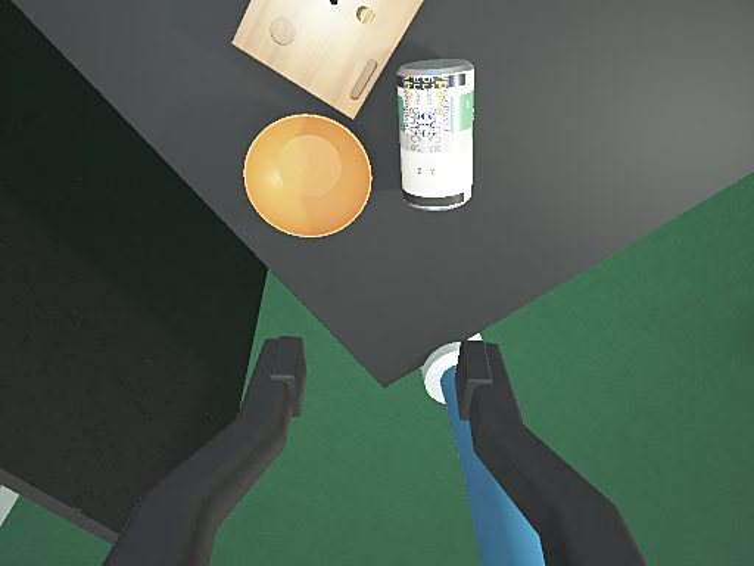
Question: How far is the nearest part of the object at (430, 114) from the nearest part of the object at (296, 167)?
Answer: 3.0 centimetres

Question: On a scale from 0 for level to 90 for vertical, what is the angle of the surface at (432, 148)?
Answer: 17 deg

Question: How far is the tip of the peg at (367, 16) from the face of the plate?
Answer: 5.2 centimetres

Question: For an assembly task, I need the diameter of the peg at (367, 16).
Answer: 1.1 centimetres

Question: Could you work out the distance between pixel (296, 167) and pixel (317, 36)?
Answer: 12.2 centimetres

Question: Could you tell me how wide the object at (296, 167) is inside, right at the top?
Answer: 11.2 centimetres

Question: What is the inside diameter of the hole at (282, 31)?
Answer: 2.0 centimetres

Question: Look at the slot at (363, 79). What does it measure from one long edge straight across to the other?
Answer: 0.9 centimetres

